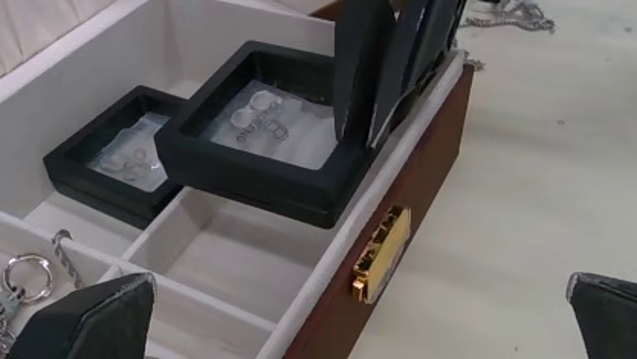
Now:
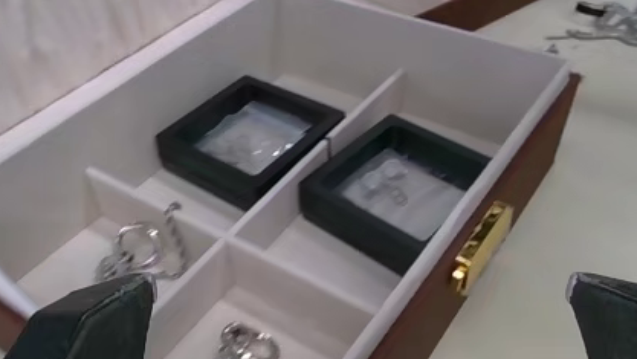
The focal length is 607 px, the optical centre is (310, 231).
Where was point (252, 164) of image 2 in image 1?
[150, 180]
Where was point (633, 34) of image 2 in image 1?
[529, 19]
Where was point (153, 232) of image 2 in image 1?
[45, 263]
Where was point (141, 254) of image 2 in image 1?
[34, 287]
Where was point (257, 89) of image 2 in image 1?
[152, 99]
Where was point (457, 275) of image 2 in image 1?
[357, 285]
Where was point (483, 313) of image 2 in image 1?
[394, 317]
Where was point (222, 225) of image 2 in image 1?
[117, 249]
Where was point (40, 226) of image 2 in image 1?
out of view
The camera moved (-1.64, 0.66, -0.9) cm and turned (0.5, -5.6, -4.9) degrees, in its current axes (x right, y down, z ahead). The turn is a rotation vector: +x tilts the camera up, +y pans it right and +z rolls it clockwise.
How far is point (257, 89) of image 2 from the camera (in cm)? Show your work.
In image 1: (152, 99)
Lens distortion: small
Without the rotation = (152, 99) rotated by (-0.5, 5.6, 4.9) degrees = (225, 97)
Shift in x = 225 - 257 = -32 px
Pixels from centre = 225 - 310 = -85 px
Depth = (focal length × move right - pixels from centre × move ahead) / shift = (607 × (-1.64) - (-85) × (-0.9)) / (-32) = (-995.48 - 76.5) / (-32) = -1071.98 / (-32) = 33.5 cm
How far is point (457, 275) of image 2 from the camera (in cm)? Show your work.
In image 1: (357, 285)
Lens distortion: small
Without the rotation = (357, 285) rotated by (-0.5, 5.6, 4.9) degrees = (412, 297)
Shift in x = 412 - 457 = -45 px
Pixels from centre = 412 - 310 = 102 px
Depth = (focal length × move right - pixels from centre × move ahead) / shift = (607 × (-1.64) - 102 × (-0.9)) / (-45) = (-995.48 - (-91.8)) / (-45) = -903.68 / (-45) = 20.1 cm
